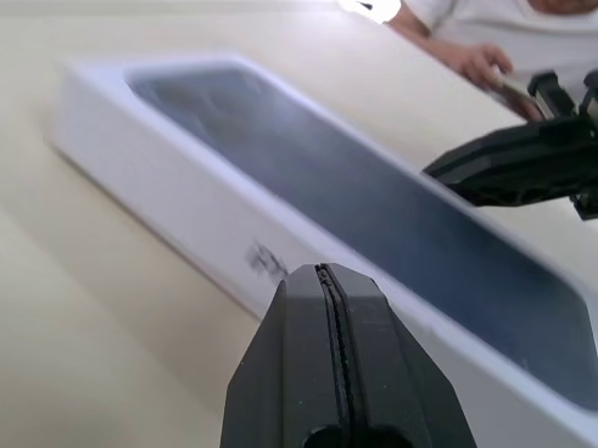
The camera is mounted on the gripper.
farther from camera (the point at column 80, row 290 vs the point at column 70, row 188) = The point at column 70, row 188
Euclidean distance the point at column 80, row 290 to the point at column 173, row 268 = 1.1 inches
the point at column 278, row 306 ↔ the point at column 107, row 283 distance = 2.3 inches
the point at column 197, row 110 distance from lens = 5.6 inches
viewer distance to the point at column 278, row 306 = 3.0 inches
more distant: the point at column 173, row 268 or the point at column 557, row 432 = The point at column 173, row 268
